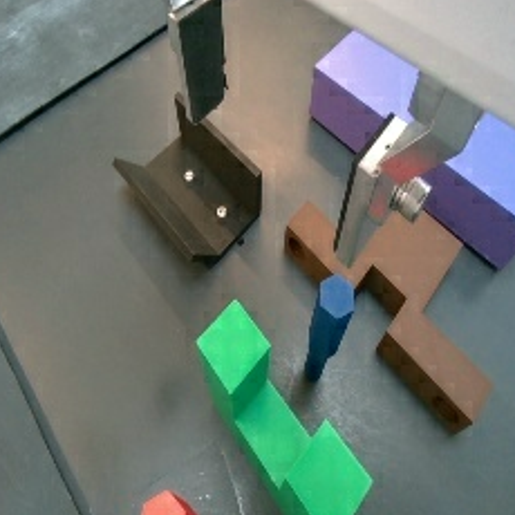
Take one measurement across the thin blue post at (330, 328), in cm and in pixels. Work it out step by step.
Actual size ≈ 1.9 cm
Edge pixels: (312, 324), (343, 332)
Size in the image = √((343 - 312)² + (332 - 324)²) = 32 px
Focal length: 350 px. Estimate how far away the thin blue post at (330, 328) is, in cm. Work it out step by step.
Distance from the camera = focal length × actual size / size in the image = 350 × 1.9 / 32 = 20.8 cm
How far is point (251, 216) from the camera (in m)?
0.347
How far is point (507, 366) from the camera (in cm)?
28.6
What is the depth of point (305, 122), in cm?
41.0
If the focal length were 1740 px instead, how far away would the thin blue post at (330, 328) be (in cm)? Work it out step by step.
Distance from the camera = focal length × actual size / size in the image = 1740 × 1.9 / 32 = 103.3 cm
